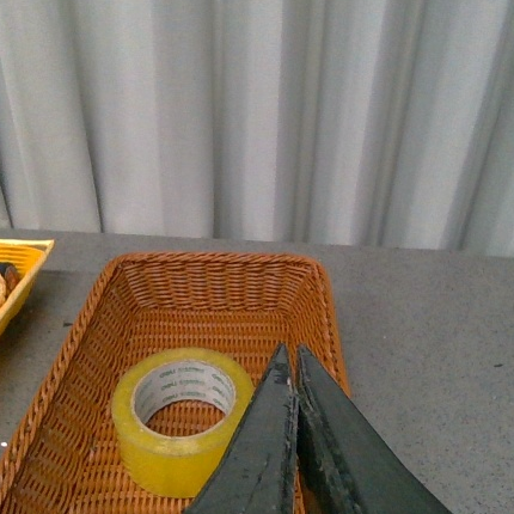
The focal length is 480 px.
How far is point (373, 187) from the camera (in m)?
0.677
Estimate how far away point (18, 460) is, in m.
0.311
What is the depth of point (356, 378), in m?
0.467
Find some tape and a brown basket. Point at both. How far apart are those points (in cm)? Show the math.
Tape: pixel (171, 466), depth ~ 32.0 cm
Brown basket: pixel (230, 303), depth ~ 54.0 cm
Offset in the image plane ~ 9.3 cm
Depth offset = 54.0 - 32.0 = 22.0 cm
Straight-line distance = sqrt(offset in the image plane**2 + depth offset**2) = sqrt(9.3**2 + 22.0**2) = 23.9 cm
